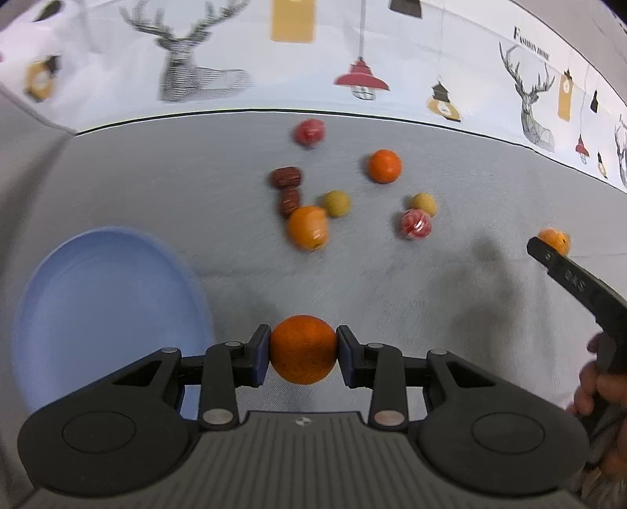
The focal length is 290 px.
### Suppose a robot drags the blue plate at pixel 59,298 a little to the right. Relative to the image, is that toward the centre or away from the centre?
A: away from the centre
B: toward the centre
B

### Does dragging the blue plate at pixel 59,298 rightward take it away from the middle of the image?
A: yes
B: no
B

